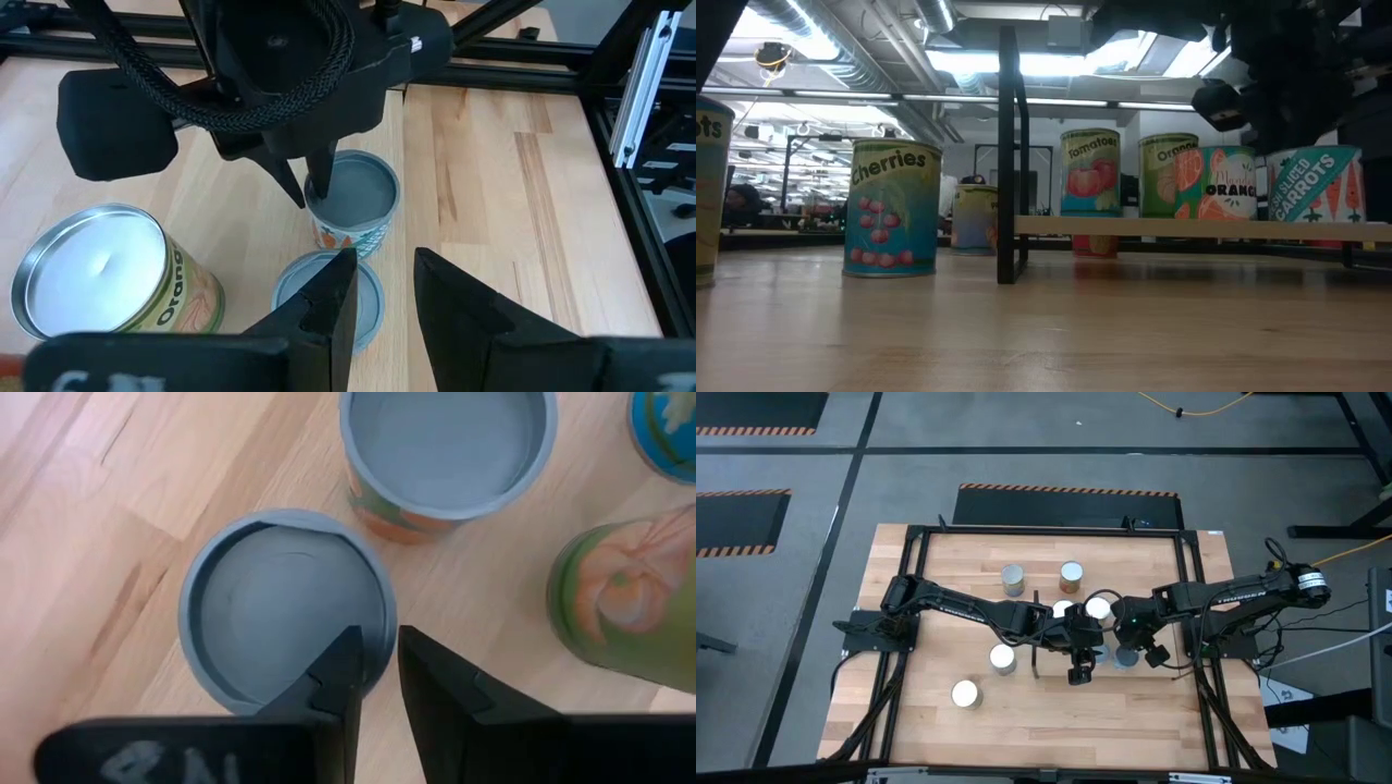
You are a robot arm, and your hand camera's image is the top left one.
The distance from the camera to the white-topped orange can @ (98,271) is 17 centimeters.
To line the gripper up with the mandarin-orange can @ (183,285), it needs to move 10 centimeters left.
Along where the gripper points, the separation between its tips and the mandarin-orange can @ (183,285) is 7 centimeters.
